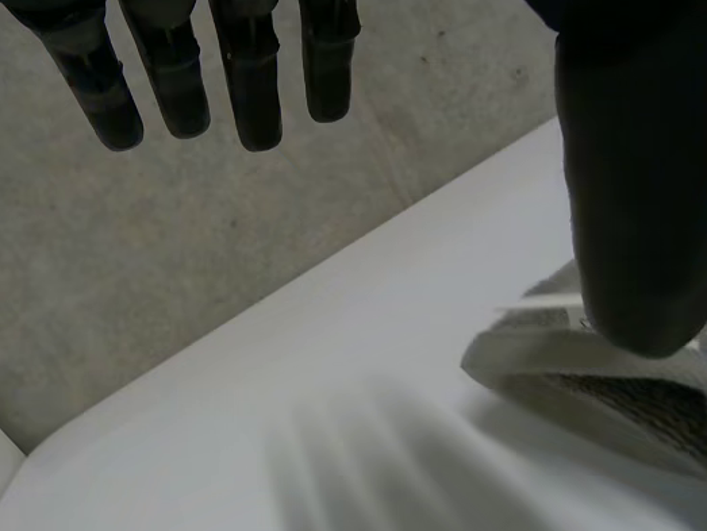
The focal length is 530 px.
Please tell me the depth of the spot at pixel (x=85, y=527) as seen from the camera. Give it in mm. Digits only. 363
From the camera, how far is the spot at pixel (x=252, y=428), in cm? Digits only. 35.9
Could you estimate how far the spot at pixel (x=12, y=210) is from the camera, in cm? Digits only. 58.1
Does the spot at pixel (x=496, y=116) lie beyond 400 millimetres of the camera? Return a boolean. true
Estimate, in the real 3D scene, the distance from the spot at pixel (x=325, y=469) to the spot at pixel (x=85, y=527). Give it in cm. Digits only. 20.8
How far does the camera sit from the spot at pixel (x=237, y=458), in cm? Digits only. 33.5
